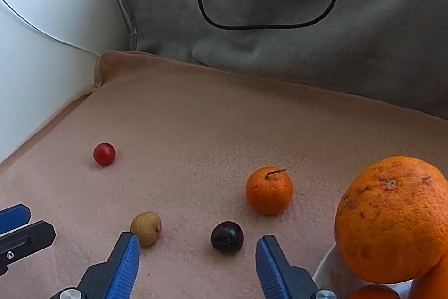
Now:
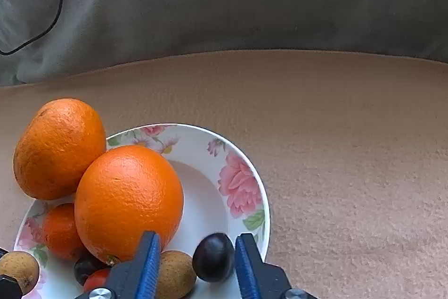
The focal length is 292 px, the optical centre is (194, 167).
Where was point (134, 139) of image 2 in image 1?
hidden
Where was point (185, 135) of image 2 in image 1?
out of view
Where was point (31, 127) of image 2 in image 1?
[417, 198]
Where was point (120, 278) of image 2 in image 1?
on the gripper
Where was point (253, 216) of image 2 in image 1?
out of view
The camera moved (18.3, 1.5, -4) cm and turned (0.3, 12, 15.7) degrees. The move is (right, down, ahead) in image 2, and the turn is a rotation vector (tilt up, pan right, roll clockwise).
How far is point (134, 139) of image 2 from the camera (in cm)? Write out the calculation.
Same point in image 1: hidden, so can't triangulate
Depth by eye: about 22.7 cm
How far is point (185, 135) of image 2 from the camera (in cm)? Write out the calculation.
Same point in image 1: out of view, so can't triangulate
Depth by eye: about 21.1 cm
